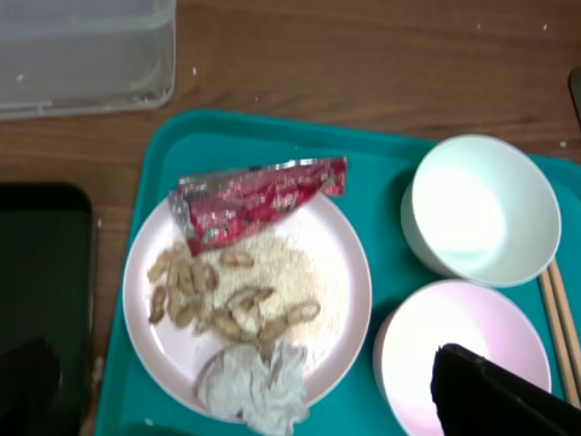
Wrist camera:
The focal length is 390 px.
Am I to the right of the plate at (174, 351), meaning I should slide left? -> Yes.
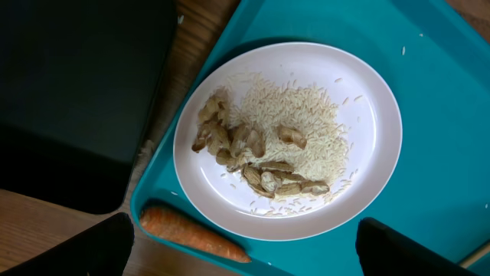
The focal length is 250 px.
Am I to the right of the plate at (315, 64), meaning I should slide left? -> No.
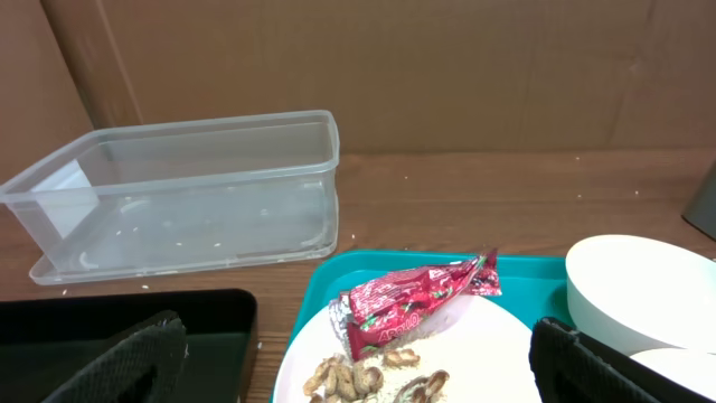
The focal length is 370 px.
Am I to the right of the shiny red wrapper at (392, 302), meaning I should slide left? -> No.
